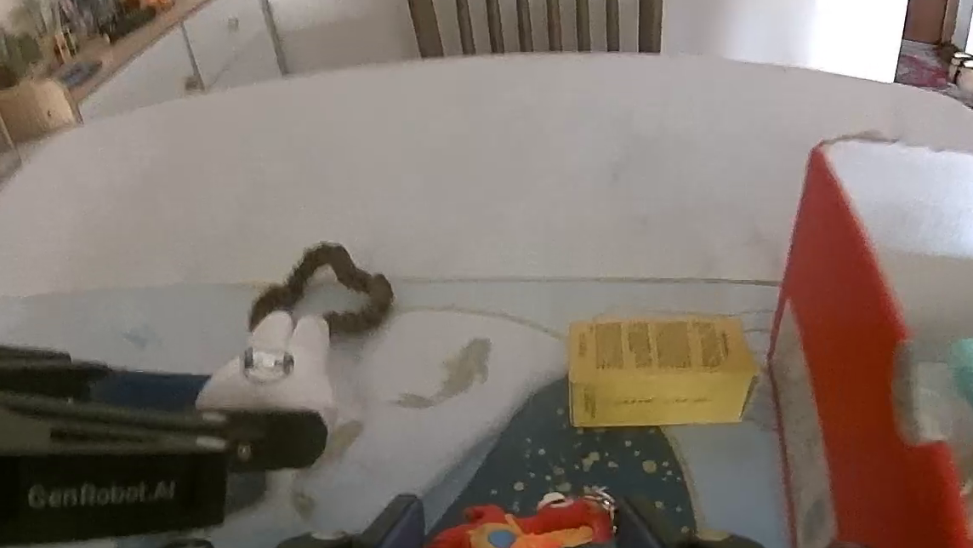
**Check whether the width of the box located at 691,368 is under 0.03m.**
No.

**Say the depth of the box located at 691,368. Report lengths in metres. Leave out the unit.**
0.230

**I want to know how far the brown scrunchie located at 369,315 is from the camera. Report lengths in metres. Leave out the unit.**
0.298

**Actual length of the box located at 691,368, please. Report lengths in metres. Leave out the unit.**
0.071

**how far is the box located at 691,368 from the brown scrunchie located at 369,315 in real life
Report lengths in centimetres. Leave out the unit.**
15.4

